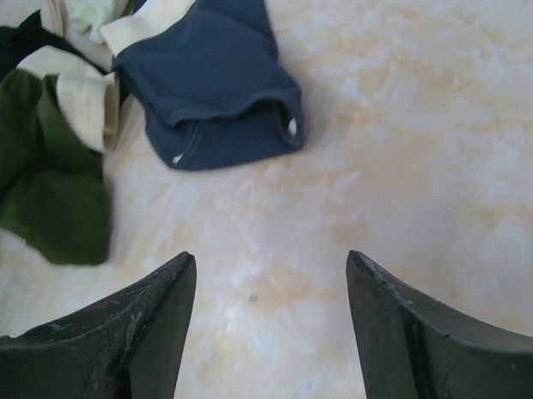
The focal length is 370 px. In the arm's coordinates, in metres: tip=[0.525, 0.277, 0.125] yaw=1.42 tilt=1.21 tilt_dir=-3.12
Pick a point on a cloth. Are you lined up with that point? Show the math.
Cloth: pixel (44, 197)
Where the gripper would land if lowered vertically: (336, 282)
Offset right in the picture ≈ -0.226 m
Offset up in the picture ≈ 0.071 m
Picture right, in the arm's axes = (cos(yaw), sin(yaw)) = (cos(1.42), sin(1.42)) = (0.150, 0.989)
Picture up, in the arm's axes = (-sin(yaw), cos(yaw)) = (-0.989, 0.150)
Move = offset right * picture right + offset up * picture up = -0.226 * (0.150, 0.989) + 0.071 * (-0.989, 0.150) = (-0.104, -0.213) m
New position = tip + move = (0.525, 0.277) + (-0.104, -0.213) = (0.421, 0.064) m
Length of the move = sqrt((-0.104)^2 + (-0.213)^2) = 0.237 m
Lined up (within 0.02 m)? 0.237 >= 0.02, so no
